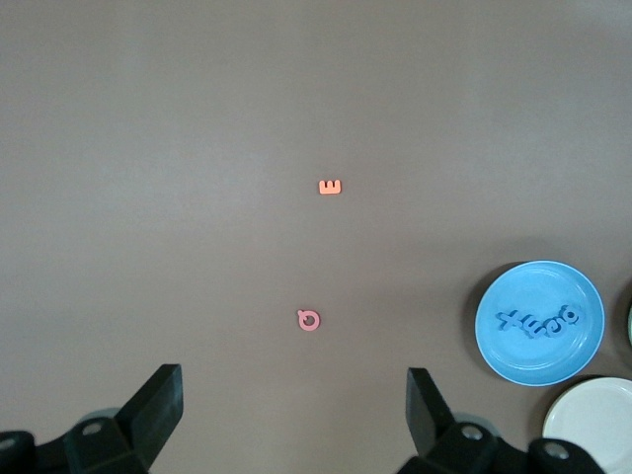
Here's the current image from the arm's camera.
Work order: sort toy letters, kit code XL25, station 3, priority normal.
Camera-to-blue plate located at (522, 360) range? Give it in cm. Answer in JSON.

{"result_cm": 61.0}

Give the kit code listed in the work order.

The kit code is XL25.

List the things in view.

Plates, colored letters, black gripper fingers, gray surface

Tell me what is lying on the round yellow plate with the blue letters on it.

The plate is blue, not yellow; blue letters are on it.

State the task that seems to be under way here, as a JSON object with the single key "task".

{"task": "sorting colored letters onto plates"}

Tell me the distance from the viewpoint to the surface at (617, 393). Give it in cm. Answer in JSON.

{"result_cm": 60.6}

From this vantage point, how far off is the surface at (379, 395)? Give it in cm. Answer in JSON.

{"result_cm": 62.3}

